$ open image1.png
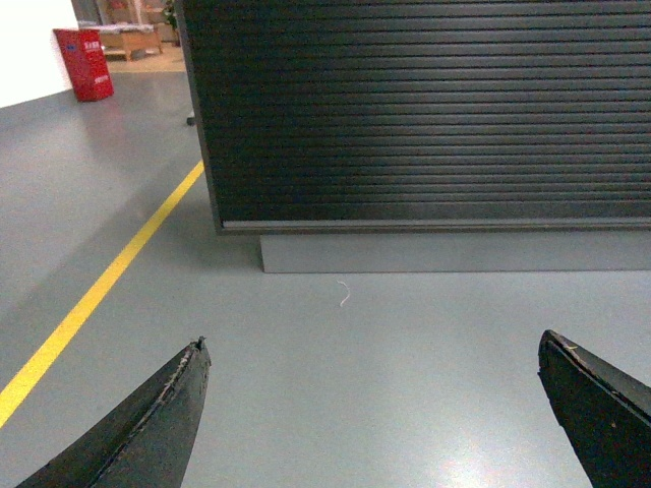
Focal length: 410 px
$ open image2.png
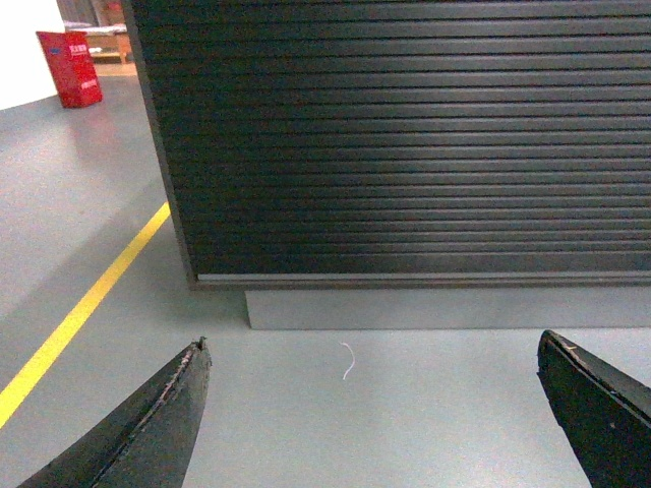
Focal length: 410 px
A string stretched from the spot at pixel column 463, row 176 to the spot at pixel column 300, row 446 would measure 53.3 cm.
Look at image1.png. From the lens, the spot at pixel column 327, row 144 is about 90.0 cm away.
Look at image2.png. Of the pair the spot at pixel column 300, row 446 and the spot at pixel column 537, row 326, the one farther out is the spot at pixel column 537, row 326.
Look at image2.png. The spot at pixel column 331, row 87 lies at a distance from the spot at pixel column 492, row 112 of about 25.8 cm.
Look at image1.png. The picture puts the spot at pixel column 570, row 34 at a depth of 79.3 cm.
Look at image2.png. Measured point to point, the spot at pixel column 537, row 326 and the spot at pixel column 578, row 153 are 40.7 cm apart.
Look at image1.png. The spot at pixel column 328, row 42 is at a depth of 80.2 cm.
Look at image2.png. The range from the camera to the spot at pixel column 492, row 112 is 64.3 cm.
